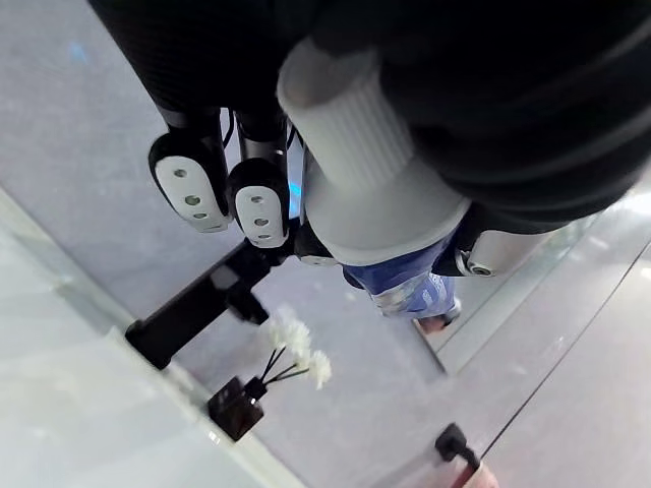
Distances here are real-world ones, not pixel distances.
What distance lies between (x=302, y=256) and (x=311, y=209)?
0.223 feet

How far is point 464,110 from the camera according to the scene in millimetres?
45

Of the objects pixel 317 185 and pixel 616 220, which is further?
pixel 616 220

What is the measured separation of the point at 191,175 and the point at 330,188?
0.163 feet

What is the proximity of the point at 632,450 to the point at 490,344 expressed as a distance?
0.649 metres

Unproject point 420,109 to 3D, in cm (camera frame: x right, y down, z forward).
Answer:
(1.4, -2.3, 4.9)

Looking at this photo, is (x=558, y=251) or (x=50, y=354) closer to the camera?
(x=50, y=354)

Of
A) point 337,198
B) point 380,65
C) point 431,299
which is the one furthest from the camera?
point 431,299

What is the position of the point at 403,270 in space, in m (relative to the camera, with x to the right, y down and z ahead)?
(0.021, 0.005, 0.090)

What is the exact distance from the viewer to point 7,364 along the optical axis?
0.570 feet

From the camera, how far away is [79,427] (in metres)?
0.189

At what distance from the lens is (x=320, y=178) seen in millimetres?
77

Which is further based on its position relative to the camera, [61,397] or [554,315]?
[554,315]

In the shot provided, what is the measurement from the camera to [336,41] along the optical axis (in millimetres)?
48

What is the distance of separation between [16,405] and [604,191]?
0.906 feet

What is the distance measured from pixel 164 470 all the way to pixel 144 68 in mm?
251

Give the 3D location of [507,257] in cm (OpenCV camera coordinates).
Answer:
(5.1, 0.1, 9.1)

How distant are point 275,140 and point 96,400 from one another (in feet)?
0.676

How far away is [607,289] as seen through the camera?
74.1 centimetres

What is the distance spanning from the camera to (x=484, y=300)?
56.8 cm

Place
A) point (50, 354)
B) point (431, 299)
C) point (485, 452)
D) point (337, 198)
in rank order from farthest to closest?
point (485, 452) > point (50, 354) > point (431, 299) > point (337, 198)

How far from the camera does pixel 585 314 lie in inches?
27.81

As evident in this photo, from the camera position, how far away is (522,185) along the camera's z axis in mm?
50
